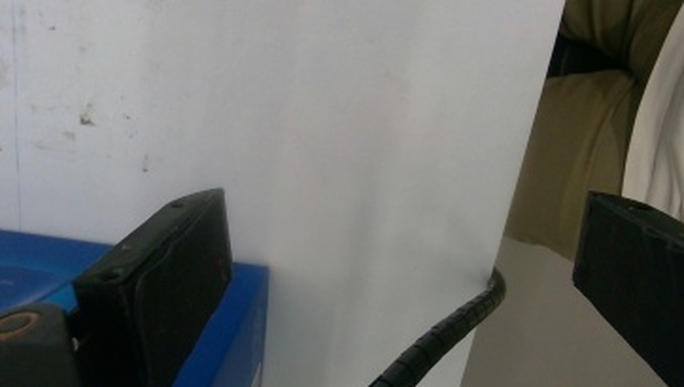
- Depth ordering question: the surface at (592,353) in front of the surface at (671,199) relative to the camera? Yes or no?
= no
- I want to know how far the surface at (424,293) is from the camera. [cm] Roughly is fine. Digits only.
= 27
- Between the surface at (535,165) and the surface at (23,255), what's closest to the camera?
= surface at (23,255)
